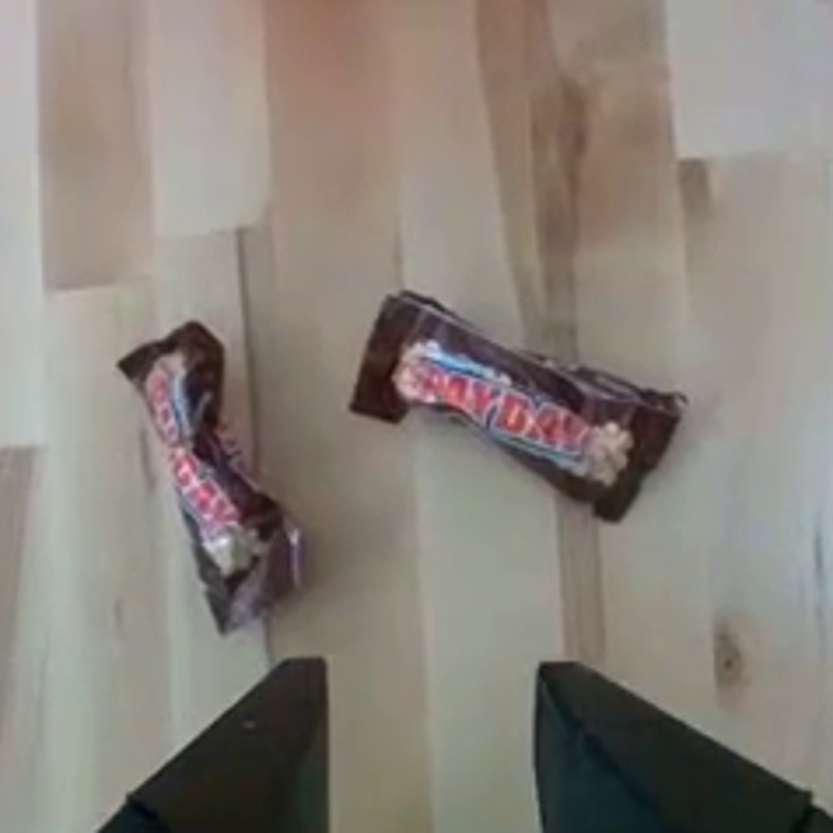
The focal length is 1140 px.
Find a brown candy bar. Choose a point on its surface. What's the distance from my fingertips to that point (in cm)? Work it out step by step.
Where the fingertips would meet: pixel (437, 709), depth ≈ 11.0 cm
Brown candy bar: pixel (582, 425), depth ≈ 33.3 cm
Forward = object depth − fingertip depth = 33.3 − 11.0 = 22.3 cm
Right of the fingertips ≈ 6.3 cm
Down from the fingertips ≈ -4.4 cm
Straight-line distance = √(forward² + right² + down²) = √(22.3² + 6.3² + (-4.4)²) = 23.6 cm
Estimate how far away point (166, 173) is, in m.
0.395
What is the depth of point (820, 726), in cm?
32.9
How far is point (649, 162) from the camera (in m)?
0.352
